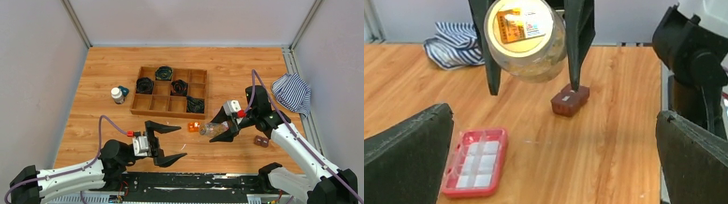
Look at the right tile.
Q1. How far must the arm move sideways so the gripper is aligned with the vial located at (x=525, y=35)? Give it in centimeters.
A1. left by 1.4 cm

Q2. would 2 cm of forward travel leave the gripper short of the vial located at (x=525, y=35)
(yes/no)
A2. yes

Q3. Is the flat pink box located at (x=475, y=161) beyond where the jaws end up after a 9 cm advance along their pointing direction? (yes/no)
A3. yes

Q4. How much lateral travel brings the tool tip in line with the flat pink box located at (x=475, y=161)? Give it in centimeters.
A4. left by 10.1 cm

